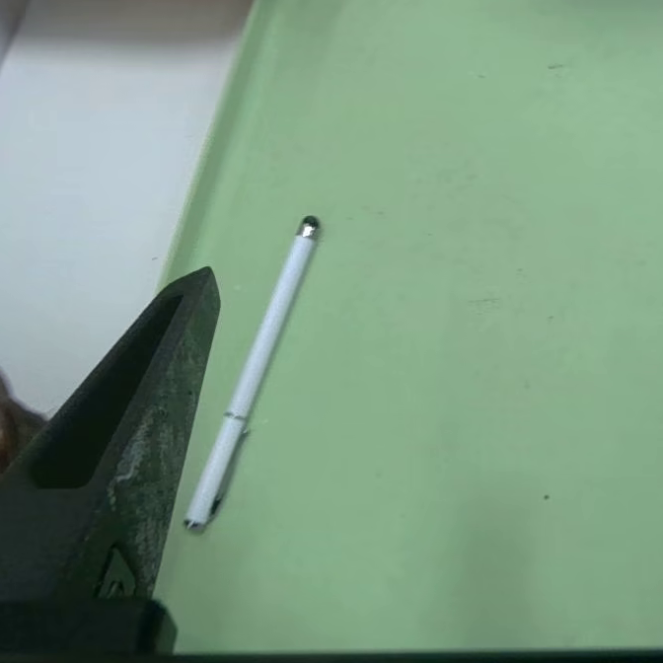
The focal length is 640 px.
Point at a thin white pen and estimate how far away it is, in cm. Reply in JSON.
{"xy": [209, 491], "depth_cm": 25.8}
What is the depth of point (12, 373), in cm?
31.2
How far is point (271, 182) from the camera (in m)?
0.30
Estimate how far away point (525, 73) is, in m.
0.28
